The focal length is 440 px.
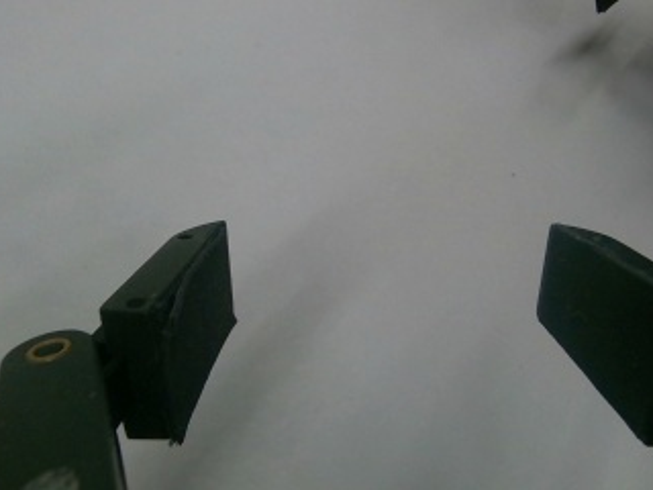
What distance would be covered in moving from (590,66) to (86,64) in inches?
11.55

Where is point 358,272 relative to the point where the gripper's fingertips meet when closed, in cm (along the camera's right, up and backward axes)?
(-0.1, -0.9, -6.1)

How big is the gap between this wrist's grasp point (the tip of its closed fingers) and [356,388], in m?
0.063

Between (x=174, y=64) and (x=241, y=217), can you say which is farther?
(x=174, y=64)

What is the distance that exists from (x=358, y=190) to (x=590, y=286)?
0.115m

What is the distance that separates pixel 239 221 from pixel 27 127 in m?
0.084

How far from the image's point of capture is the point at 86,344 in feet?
0.224

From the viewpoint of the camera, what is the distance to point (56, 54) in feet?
0.596

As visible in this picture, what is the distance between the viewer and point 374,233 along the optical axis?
18.3 cm

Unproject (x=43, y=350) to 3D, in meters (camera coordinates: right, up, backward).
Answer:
(-0.043, -0.016, -0.068)

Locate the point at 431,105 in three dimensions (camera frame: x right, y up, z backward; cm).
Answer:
(5.4, 7.2, -22.7)

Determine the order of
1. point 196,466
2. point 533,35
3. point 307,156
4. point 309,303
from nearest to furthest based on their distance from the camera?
point 196,466, point 309,303, point 307,156, point 533,35

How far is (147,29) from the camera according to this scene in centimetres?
19.9

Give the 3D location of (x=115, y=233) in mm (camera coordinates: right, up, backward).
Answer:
(-73, 4, -155)

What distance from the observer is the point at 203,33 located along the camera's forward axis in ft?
0.679

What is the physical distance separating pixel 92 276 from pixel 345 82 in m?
0.143

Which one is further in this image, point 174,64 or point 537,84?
point 537,84

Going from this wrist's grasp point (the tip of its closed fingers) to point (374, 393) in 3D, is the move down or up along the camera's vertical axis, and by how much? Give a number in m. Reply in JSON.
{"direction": "down", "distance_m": 0.050}

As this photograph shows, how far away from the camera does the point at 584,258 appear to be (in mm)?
88

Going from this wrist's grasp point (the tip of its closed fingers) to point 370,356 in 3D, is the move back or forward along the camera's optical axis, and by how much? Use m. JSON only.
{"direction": "forward", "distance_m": 0.048}

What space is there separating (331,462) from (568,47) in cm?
29.4

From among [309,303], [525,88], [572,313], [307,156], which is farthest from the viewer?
[525,88]

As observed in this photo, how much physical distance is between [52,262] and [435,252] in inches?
5.57

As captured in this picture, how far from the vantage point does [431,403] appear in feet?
0.517

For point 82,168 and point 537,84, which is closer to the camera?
point 82,168

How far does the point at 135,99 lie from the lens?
18.2 cm

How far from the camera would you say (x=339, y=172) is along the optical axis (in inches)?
7.54
